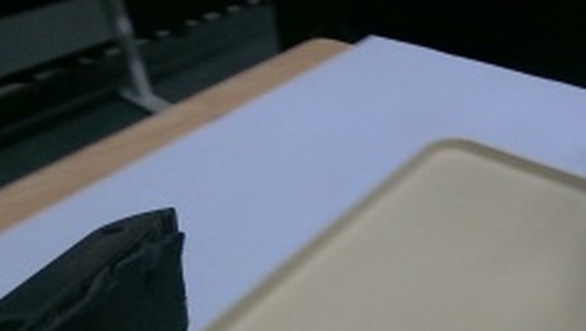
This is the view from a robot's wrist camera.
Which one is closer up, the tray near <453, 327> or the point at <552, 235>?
The tray near <453, 327>
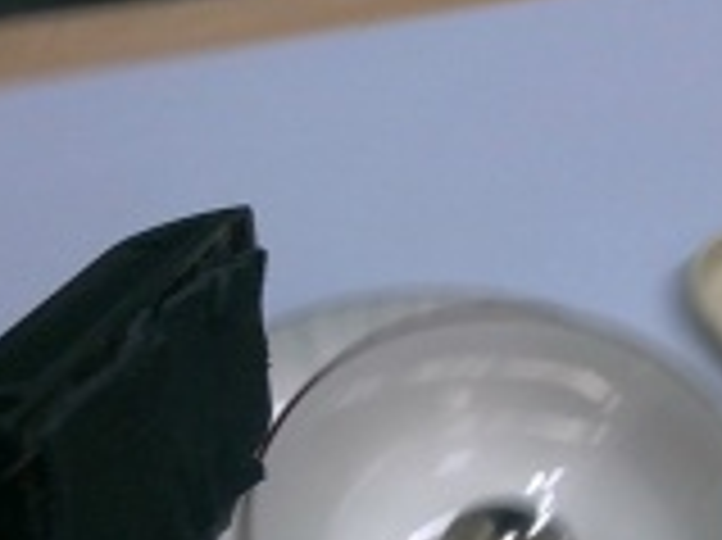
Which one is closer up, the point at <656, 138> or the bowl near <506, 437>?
The bowl near <506, 437>
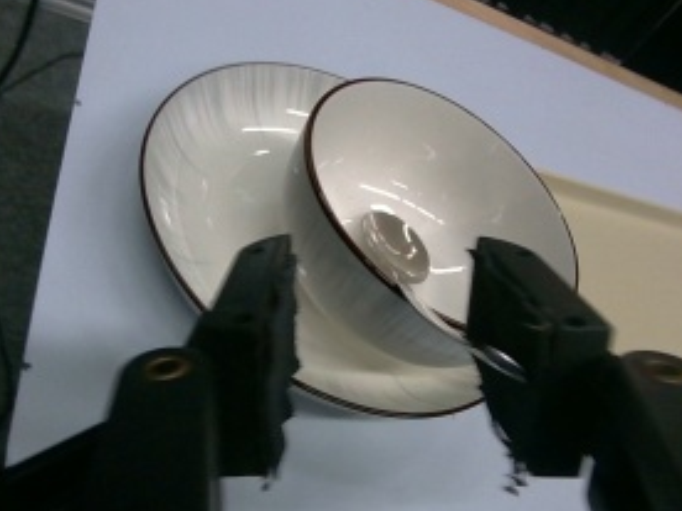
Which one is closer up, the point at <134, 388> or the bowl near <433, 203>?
The point at <134, 388>
